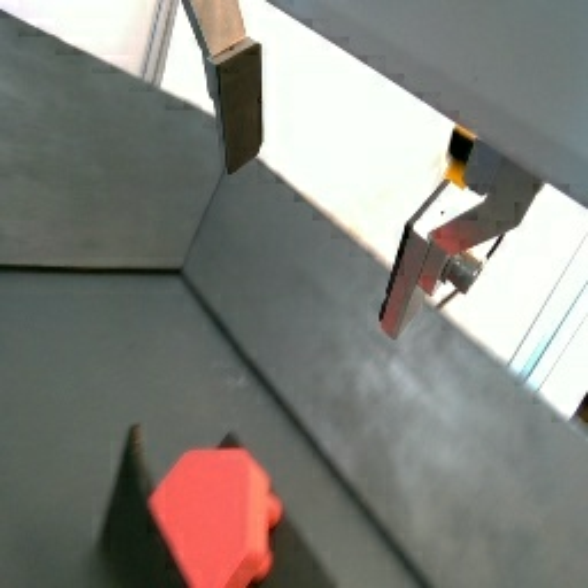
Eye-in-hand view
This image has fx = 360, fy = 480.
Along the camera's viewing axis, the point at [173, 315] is 0.45 m out.
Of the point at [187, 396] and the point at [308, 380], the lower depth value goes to the point at [187, 396].
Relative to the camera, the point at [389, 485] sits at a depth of 0.37 m.
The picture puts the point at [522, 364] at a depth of 0.45 m.
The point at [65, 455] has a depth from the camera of 0.26 m.
